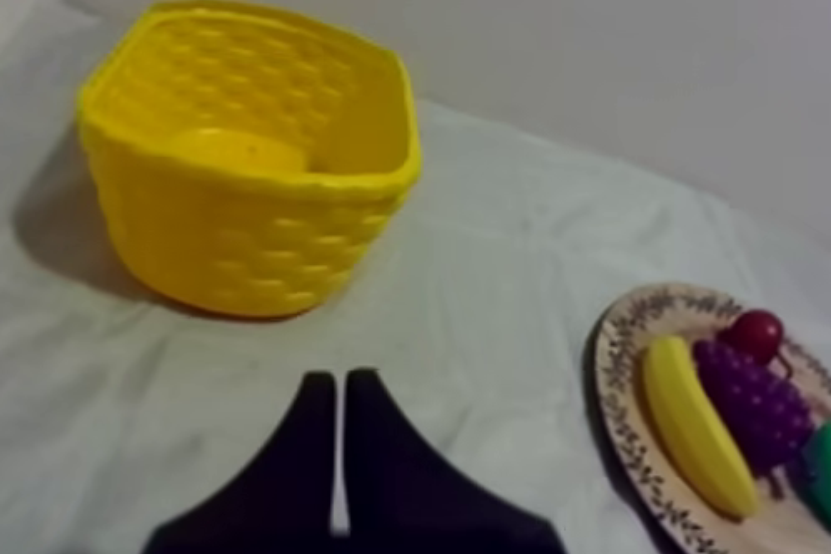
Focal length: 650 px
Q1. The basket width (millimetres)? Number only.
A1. 178

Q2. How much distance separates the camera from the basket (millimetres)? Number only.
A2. 523

